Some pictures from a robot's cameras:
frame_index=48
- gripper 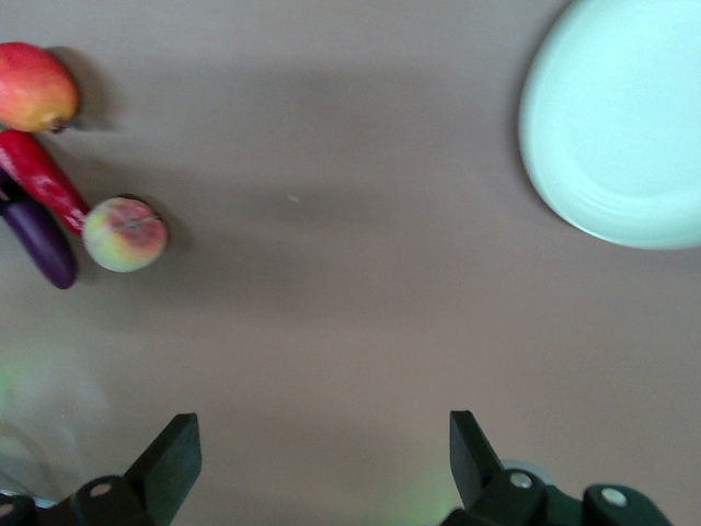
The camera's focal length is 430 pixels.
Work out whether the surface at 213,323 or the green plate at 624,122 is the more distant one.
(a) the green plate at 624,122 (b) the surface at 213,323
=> (b)
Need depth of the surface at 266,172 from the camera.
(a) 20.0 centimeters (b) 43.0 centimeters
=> (b)
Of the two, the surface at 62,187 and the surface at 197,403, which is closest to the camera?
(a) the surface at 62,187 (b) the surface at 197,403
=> (a)
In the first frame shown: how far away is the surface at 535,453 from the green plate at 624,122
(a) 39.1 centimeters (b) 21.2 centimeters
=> (a)
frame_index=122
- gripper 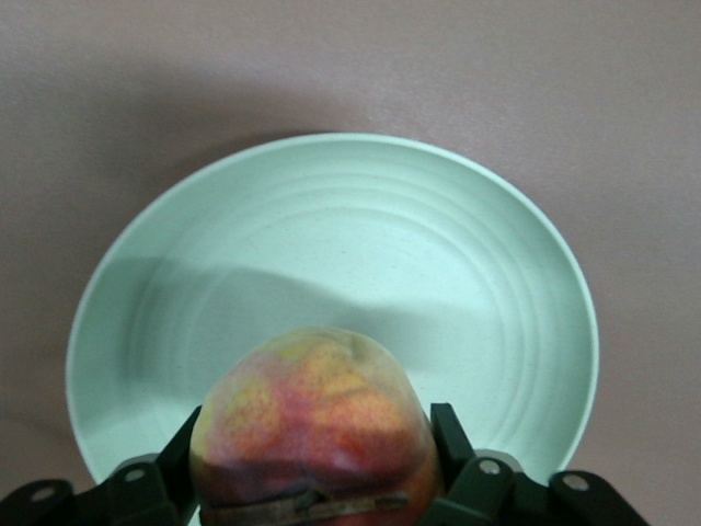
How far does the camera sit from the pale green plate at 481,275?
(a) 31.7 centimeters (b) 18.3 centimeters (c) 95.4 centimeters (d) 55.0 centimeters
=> (b)
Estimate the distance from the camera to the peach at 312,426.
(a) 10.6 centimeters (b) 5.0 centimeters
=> (a)
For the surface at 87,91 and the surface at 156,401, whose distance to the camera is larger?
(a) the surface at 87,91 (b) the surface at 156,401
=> (b)
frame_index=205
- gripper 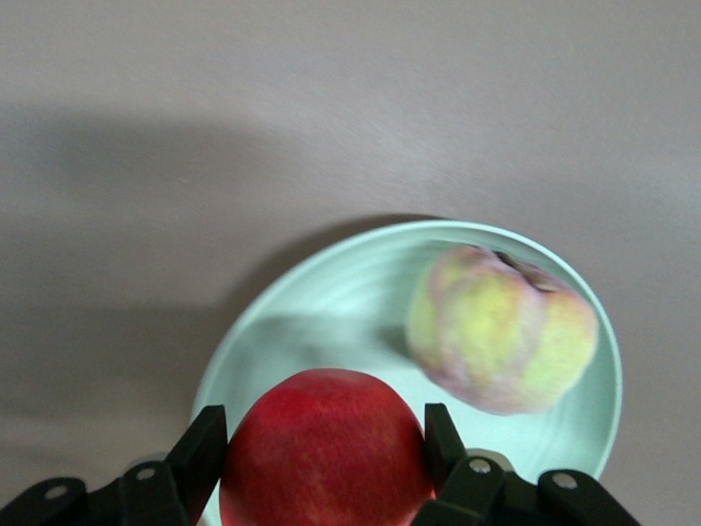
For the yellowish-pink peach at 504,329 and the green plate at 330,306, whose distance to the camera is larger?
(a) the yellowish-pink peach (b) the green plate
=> (b)
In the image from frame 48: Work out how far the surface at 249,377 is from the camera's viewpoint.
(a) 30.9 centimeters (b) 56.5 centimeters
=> (b)
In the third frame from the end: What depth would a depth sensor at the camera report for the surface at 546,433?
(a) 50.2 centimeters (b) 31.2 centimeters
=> (a)
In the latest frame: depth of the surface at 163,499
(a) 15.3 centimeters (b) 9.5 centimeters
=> (b)
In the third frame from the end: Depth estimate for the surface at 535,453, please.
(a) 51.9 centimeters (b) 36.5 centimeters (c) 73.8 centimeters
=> (a)
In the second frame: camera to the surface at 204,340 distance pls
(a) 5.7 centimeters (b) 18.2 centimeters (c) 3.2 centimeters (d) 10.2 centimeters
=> (b)
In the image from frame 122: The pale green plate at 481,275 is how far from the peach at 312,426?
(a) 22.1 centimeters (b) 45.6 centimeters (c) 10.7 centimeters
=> (c)
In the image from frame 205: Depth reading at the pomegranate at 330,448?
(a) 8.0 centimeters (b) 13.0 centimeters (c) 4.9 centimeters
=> (b)
